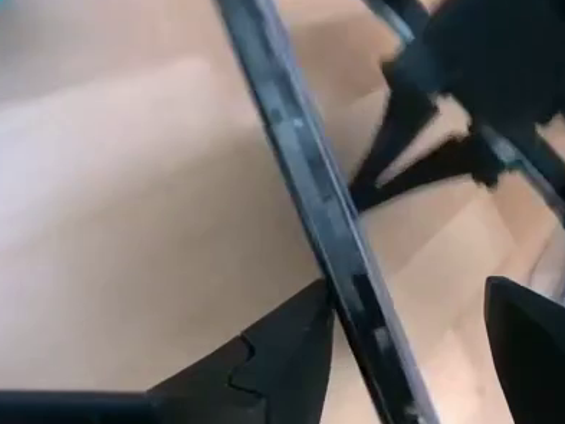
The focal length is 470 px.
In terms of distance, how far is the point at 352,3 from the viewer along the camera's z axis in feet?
0.944

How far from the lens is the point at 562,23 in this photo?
12.8cm

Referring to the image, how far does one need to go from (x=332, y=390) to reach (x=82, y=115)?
15.6cm

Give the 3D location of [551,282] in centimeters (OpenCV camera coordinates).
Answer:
(20.9, 5.5, 33.4)

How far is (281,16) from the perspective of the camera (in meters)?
0.252

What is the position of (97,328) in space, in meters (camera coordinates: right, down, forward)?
(-0.063, 0.040, 0.171)

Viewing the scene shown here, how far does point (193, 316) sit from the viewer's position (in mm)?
189

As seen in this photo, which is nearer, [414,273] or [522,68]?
[522,68]

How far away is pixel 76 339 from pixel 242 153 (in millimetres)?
101

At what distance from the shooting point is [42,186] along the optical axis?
0.569ft

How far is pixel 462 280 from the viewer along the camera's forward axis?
279mm

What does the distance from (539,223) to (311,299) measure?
0.327m

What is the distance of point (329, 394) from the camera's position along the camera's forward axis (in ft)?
0.696

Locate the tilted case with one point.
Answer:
(305, 168)

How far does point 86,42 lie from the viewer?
0.637ft

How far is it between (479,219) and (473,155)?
0.411 feet

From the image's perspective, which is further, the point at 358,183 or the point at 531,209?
the point at 531,209

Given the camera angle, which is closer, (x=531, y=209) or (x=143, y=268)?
(x=143, y=268)
